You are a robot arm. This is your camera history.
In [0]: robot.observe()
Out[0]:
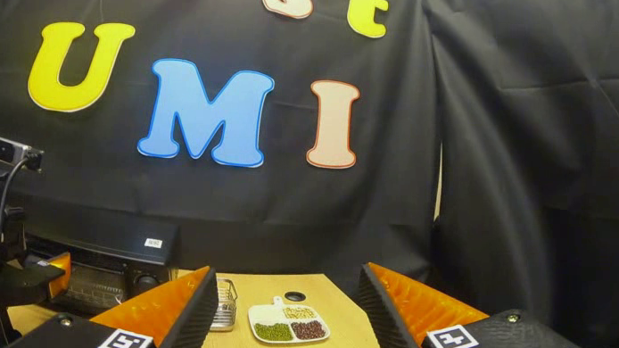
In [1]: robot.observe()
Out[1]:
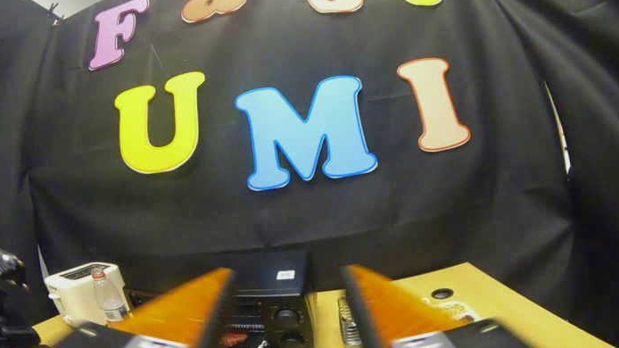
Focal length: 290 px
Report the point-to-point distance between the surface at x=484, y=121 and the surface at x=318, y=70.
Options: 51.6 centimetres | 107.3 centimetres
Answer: 51.6 centimetres
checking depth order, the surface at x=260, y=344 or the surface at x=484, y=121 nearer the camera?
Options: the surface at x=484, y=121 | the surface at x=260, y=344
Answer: the surface at x=260, y=344
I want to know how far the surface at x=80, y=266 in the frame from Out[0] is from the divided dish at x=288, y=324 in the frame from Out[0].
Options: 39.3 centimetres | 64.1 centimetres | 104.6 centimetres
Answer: 39.3 centimetres
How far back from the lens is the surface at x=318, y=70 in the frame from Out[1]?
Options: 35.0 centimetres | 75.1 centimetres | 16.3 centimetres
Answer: 75.1 centimetres
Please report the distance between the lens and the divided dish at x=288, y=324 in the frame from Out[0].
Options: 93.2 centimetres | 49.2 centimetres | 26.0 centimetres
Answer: 49.2 centimetres
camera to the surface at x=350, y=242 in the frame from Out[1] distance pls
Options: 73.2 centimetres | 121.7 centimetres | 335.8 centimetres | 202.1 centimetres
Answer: 73.2 centimetres
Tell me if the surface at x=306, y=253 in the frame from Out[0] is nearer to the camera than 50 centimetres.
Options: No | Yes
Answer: No
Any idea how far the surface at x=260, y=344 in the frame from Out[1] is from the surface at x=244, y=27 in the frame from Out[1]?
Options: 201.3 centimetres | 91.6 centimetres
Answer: 91.6 centimetres
